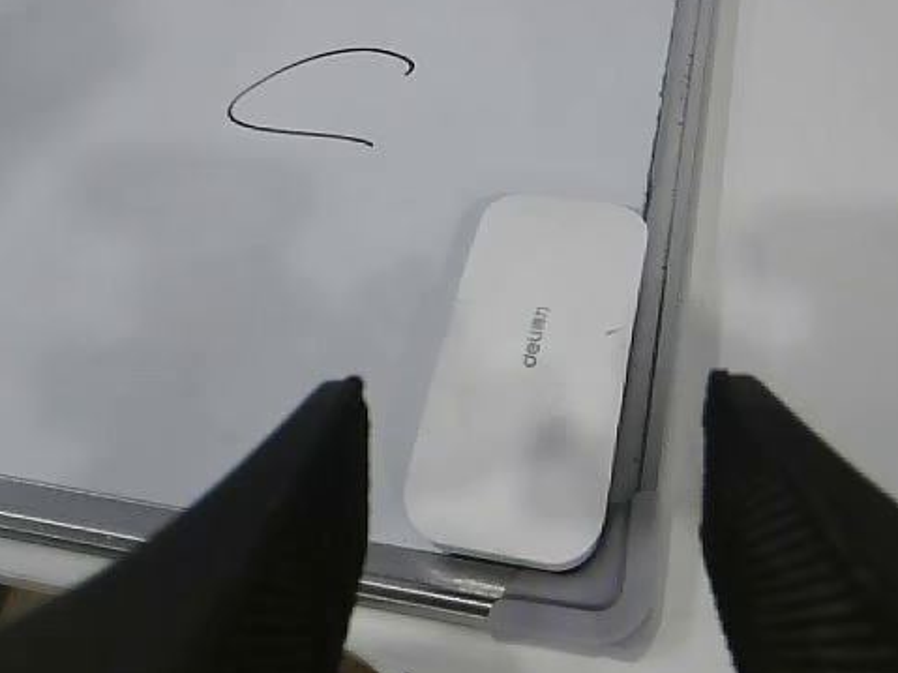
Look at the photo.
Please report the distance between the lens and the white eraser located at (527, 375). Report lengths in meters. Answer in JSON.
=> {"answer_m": 0.293}
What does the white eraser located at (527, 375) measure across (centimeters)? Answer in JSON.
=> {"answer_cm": 6.0}
